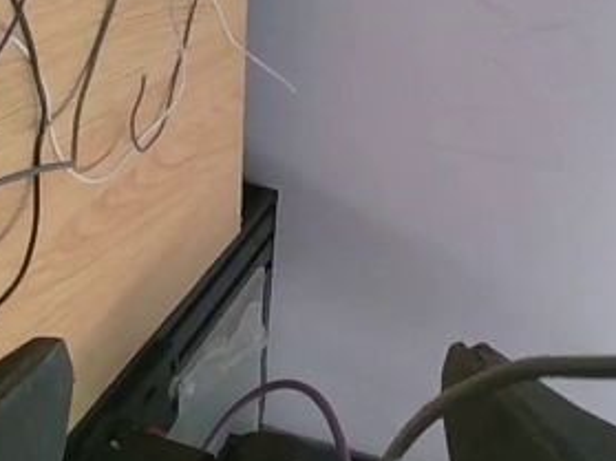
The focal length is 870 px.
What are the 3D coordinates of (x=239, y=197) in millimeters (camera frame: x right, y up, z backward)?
(-54, 26, -677)

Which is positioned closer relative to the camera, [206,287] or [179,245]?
[179,245]

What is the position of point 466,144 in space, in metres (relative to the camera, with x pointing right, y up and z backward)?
(0.123, 0.067, -0.689)

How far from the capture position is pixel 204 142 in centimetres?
58.4

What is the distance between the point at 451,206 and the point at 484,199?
0.091ft

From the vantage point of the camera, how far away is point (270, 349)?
84.8 cm

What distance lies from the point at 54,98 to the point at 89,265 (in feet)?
0.342

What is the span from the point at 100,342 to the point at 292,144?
0.297 meters

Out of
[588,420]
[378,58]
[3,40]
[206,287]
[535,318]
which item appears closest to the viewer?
[588,420]

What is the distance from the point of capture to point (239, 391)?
2.501 ft

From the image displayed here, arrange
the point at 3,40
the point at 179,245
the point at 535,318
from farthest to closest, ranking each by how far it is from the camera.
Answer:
1. the point at 535,318
2. the point at 179,245
3. the point at 3,40

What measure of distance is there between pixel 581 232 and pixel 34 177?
0.454 m

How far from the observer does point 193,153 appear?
57.0cm

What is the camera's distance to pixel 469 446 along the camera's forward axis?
0.127 metres

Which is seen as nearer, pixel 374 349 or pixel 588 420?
pixel 588 420

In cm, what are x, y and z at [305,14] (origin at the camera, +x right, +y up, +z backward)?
(-0.3, 16.8, -67.9)

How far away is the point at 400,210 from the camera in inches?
28.90

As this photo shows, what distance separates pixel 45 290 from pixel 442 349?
0.448 meters

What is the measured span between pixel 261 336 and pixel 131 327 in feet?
0.922

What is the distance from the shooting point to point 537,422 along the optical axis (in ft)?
0.334

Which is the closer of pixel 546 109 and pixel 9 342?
pixel 9 342

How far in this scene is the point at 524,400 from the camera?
11.1 cm

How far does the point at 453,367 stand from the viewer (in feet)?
0.459
